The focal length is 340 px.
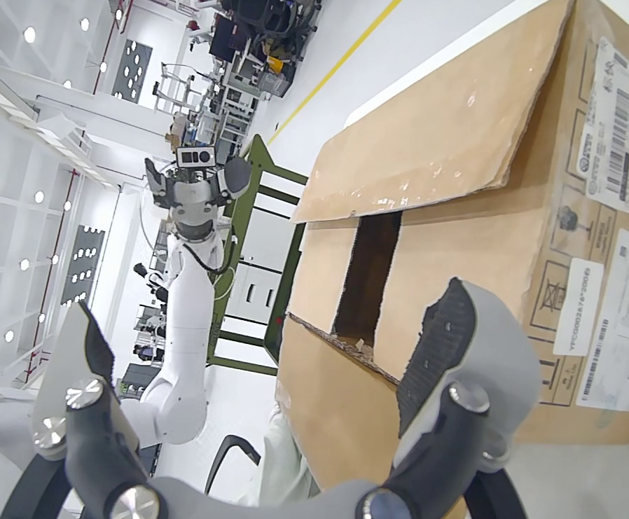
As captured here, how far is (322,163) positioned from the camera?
44.6 centimetres

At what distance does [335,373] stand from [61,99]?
6535mm

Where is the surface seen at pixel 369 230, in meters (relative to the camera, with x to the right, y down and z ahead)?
(0.051, -0.029, 0.339)

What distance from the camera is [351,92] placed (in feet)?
8.552

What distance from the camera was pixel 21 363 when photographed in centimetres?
547.5

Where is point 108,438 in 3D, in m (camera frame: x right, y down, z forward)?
(-0.042, 0.037, 0.061)

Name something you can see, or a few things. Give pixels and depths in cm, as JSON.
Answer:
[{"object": "box", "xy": [620, 265], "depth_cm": 19.0}]

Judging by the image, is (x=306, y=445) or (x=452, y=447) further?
(x=306, y=445)

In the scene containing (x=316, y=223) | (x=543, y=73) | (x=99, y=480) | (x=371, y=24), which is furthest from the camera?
(x=371, y=24)

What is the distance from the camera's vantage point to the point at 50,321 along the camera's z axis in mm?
5943

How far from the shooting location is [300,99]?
3.830 meters

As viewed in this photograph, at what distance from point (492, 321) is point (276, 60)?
15.193 ft

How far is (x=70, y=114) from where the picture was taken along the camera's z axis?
4.987m

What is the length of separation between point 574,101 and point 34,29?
6847 mm

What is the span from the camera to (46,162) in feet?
18.310

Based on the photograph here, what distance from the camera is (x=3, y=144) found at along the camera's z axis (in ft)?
14.944

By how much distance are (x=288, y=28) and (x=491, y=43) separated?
13.833ft

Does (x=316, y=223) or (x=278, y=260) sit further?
(x=278, y=260)
